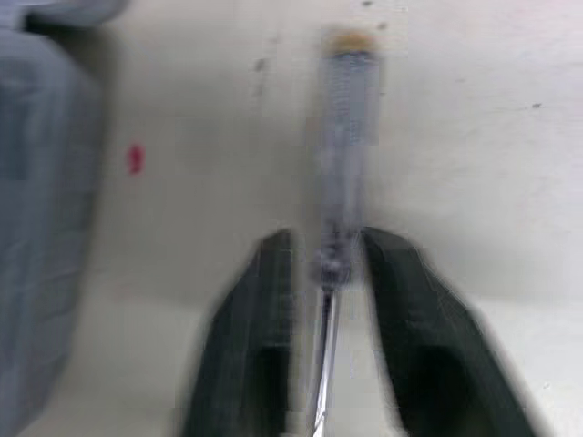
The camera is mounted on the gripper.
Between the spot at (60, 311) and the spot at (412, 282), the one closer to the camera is the spot at (412, 282).
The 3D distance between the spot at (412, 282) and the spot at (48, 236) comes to 10 centimetres.
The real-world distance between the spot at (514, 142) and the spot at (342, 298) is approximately 7 centimetres.
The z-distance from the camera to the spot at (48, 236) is 11 centimetres.
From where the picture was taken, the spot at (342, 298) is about 10 centimetres away.
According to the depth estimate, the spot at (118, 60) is 12 centimetres from the camera.
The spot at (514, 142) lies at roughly 10 centimetres from the camera.
